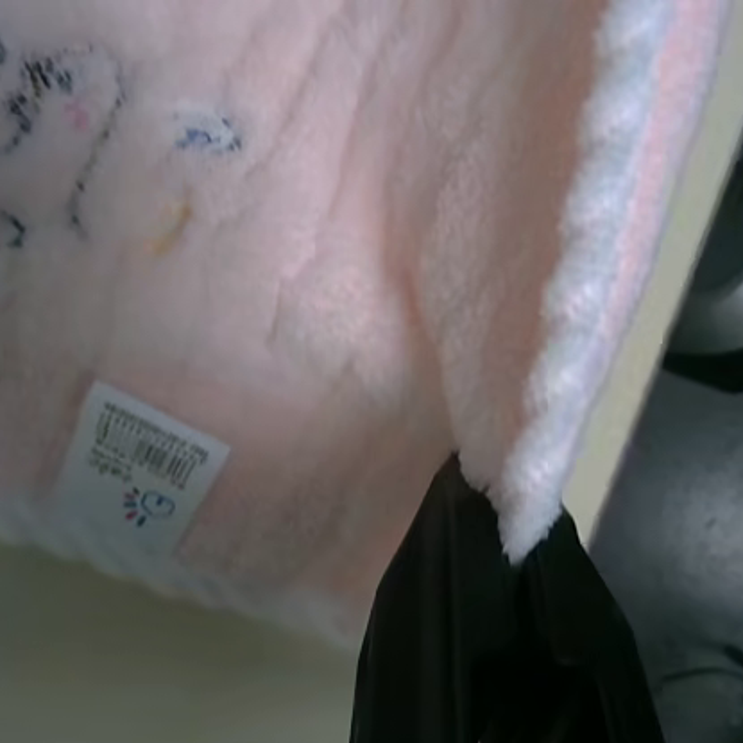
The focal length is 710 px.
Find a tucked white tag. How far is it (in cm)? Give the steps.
Pixel: (136, 475)
Opposite edges: (72, 443), (197, 505)
Apparent span = √((197 - 72)² + (505 - 443)²) = 140 px
Physical span ≈ 3.1 cm
Distance from the camera = focal length × physical span / apparent span = 710 × 3.1 / 140 = 15.7 cm
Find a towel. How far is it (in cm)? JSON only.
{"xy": [215, 264], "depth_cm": 15.5}
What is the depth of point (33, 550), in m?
0.160
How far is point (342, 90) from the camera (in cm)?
15.2
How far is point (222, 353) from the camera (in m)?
0.159
